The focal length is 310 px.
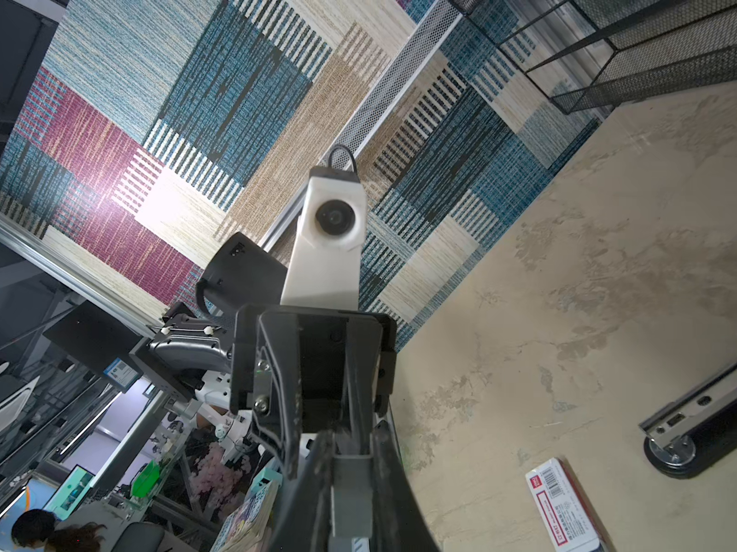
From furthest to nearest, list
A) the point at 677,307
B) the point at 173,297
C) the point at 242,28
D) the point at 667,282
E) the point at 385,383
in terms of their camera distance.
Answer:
the point at 173,297
the point at 242,28
the point at 667,282
the point at 677,307
the point at 385,383

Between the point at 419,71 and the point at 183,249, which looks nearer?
the point at 419,71

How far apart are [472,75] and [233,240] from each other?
640mm

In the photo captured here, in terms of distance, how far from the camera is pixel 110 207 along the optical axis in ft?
2.185

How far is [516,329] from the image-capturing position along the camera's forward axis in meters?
0.498

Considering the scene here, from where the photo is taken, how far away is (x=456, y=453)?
0.450 meters

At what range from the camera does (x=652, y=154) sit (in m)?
0.489

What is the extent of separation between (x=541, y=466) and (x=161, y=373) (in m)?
0.478

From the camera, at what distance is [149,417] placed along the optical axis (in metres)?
0.798

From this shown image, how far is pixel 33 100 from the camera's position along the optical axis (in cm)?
59.3

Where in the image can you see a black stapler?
[728,415]

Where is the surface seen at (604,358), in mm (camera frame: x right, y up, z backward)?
(265, -87, -369)

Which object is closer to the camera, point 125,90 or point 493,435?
point 493,435

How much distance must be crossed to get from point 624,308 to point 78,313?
1.128m

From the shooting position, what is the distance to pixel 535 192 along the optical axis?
2.433ft

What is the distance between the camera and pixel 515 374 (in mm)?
451

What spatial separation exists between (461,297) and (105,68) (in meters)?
0.846

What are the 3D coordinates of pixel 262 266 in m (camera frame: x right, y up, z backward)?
(-0.088, 0.007, -0.253)
